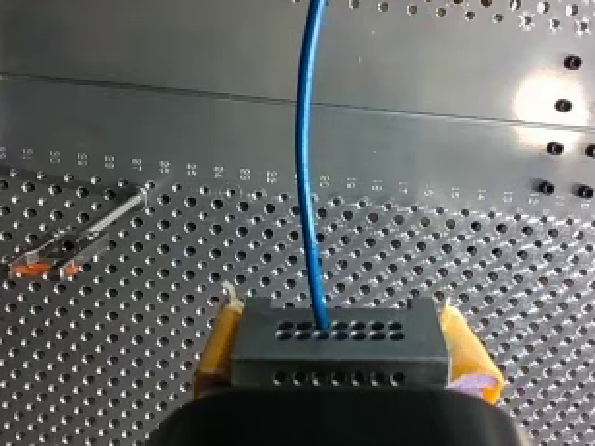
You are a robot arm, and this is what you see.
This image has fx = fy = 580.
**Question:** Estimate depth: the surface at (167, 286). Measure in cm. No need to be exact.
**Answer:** 47 cm

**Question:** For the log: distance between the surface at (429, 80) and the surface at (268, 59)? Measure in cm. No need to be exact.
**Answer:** 12 cm

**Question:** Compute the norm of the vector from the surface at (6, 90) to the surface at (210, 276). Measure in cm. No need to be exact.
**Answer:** 20 cm

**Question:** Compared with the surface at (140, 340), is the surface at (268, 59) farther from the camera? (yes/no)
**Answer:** no

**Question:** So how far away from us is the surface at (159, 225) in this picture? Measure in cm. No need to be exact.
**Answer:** 46 cm

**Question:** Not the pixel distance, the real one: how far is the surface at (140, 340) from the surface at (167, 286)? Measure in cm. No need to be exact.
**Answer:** 6 cm

